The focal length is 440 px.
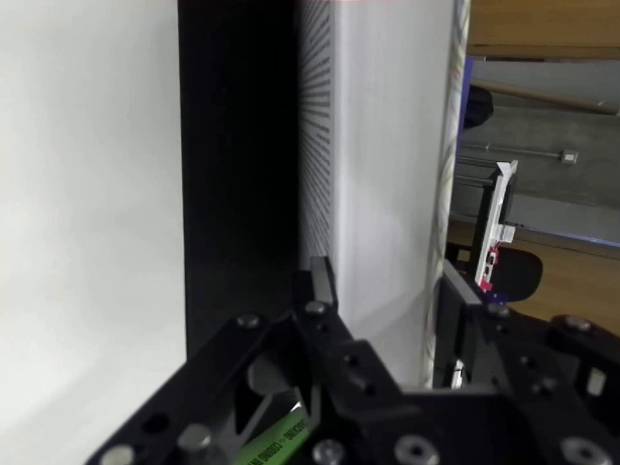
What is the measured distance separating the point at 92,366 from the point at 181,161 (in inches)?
4.33

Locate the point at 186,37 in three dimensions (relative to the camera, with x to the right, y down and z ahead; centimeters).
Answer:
(-6.0, -9.5, 21.4)

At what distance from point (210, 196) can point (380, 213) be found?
0.137 metres

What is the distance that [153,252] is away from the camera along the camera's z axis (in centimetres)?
22.6

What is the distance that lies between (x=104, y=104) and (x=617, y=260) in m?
4.069

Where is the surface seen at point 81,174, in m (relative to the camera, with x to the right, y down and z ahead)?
(-0.095, -0.024, 0.180)

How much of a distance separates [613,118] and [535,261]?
1057 millimetres

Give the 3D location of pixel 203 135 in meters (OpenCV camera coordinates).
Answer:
(-0.058, -0.053, 0.239)

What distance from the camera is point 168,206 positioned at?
22.8cm

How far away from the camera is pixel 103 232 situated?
19.6cm

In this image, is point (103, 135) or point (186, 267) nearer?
point (103, 135)

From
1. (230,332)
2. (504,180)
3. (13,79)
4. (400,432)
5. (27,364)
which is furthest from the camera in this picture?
(504,180)

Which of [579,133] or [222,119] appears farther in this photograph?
[579,133]

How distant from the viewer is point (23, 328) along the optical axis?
173mm

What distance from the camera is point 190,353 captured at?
0.889 feet

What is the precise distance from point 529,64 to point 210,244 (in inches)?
151.11

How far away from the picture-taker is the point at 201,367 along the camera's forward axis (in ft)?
0.328

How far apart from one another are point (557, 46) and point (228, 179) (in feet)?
12.271

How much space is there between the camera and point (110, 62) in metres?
0.181

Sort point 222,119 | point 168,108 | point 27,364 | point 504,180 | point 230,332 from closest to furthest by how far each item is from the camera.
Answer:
point 230,332 → point 27,364 → point 168,108 → point 222,119 → point 504,180

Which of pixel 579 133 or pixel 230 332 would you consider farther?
pixel 579 133

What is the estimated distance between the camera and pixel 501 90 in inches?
132.50

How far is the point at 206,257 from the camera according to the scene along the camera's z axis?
0.264 m
